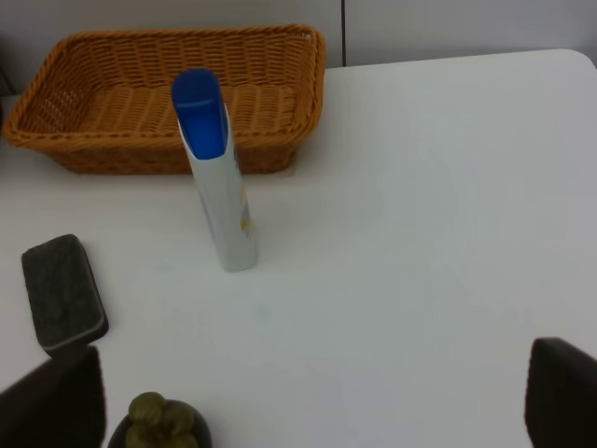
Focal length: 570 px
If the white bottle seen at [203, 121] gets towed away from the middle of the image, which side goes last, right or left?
Right.
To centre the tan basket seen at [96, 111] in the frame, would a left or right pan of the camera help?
Left.
